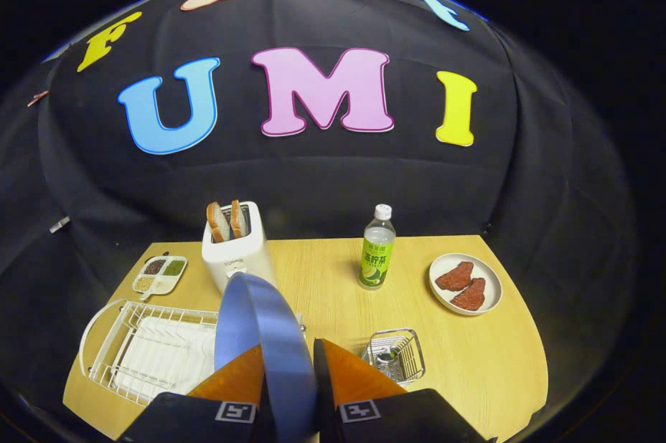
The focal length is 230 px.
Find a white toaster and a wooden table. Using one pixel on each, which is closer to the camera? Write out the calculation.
White toaster: pixel (235, 249), depth ≈ 40.5 cm
Wooden table: pixel (479, 353), depth ≈ 31.3 cm
Compare the depths: 31.3 < 40.5
Answer: wooden table
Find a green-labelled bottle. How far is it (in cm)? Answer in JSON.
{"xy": [377, 249], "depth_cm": 42.3}
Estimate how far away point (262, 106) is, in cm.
47.0
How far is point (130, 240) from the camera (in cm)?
75.7
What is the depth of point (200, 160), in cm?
56.1
